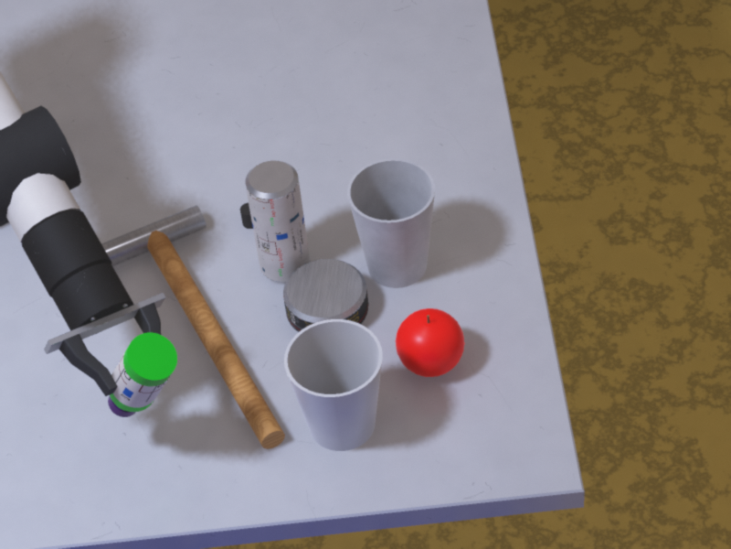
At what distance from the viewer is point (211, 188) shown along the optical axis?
191.9 centimetres

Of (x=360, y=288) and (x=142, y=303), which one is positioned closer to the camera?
(x=142, y=303)

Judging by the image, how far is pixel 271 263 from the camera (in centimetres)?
179.7

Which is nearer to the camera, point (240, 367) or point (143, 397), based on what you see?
point (143, 397)

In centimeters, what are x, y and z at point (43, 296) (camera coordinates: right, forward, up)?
(-33.8, 183.3, -2.3)

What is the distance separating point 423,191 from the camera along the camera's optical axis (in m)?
1.772

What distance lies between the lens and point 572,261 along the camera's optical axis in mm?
2832

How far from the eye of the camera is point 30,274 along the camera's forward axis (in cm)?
185.4

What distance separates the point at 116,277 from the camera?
63.62 inches

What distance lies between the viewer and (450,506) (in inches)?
64.19

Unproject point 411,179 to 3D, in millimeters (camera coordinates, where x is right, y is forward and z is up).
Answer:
(47, 1776, 96)

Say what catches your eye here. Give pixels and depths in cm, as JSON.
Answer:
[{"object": "can", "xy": [325, 294], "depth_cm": 176.2}, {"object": "bottle", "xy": [142, 373], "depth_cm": 154.5}]

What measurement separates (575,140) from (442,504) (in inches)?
58.23

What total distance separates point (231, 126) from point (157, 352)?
1.588ft

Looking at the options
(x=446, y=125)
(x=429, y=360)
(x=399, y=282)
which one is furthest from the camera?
(x=446, y=125)

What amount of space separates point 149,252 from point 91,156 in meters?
0.168

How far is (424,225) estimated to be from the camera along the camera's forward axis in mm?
1741

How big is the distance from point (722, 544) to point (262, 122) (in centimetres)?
96.3
